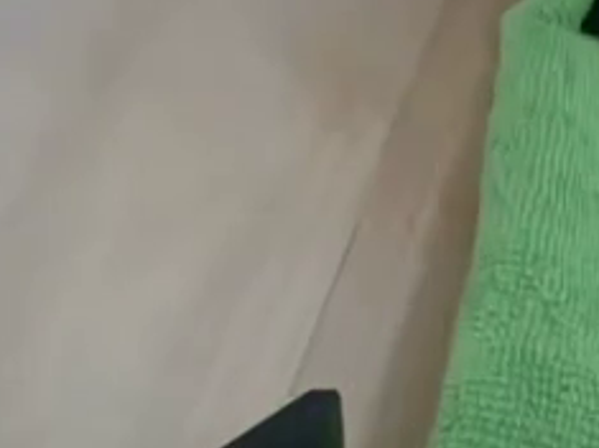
Input: What is the distance between the camera and the point at (x=36, y=403), in metres? Just the number.
Output: 0.118
Input: Measure the point at (x=243, y=123) to the point at (x=330, y=8), straight line. [metres] Just the number.
Output: 0.037
Input: The point at (x=225, y=8) is how far from the point at (x=36, y=403), in metres? Just the number.
Output: 0.082
Input: Between the point at (x=225, y=8) and the point at (x=54, y=100), which is at greater depth?
Output: point at (x=225, y=8)
